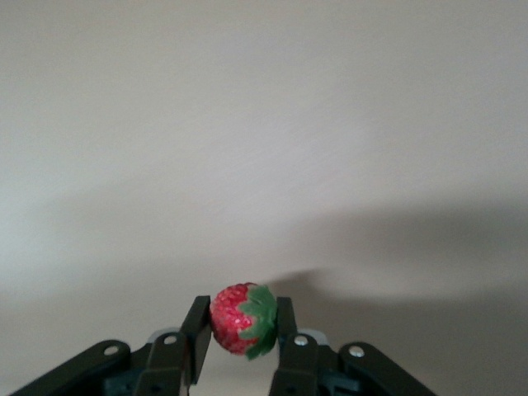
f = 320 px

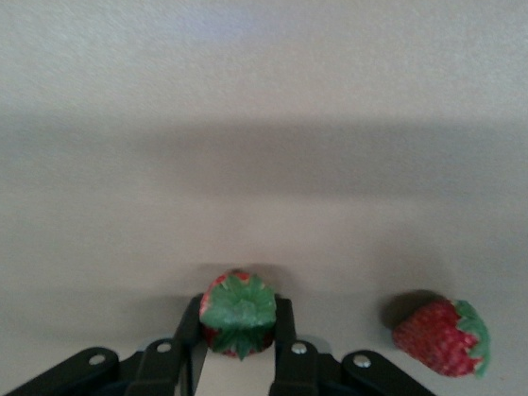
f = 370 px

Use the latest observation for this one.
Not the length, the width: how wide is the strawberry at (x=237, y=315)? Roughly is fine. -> I'd say 3 centimeters.
